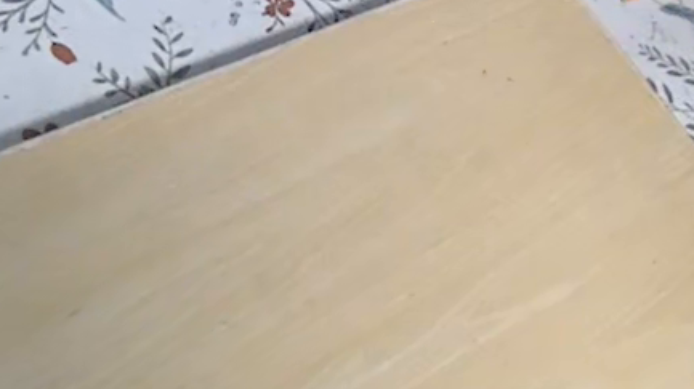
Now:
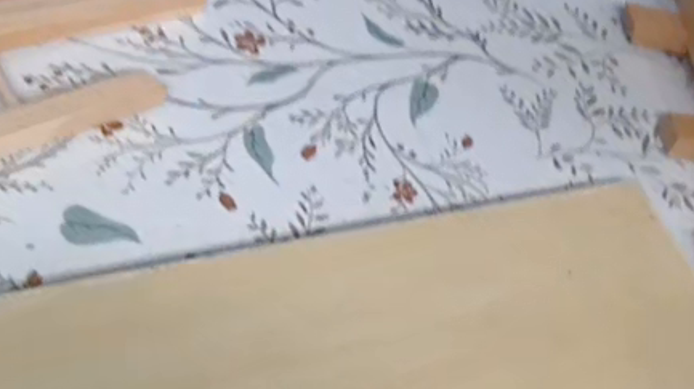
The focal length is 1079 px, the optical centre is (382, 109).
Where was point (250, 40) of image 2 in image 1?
out of view
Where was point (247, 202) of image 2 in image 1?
[89, 50]
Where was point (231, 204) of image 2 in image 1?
[69, 55]
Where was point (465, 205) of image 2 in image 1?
[353, 10]
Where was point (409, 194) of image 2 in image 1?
[285, 6]
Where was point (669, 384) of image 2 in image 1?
[607, 182]
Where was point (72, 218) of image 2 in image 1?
out of view
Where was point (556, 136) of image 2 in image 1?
out of view
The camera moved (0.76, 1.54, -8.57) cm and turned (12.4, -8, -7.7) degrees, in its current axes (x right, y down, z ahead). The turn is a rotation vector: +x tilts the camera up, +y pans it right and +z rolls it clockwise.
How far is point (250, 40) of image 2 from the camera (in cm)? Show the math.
Same point in image 1: out of view, so can't triangulate
Estimated depth ≈ 53.2 cm
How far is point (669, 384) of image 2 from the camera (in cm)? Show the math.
Same point in image 1: (607, 182)
Lens distortion: small, but non-square pixels can throw off triangulation
Estimated depth ≈ 46.6 cm
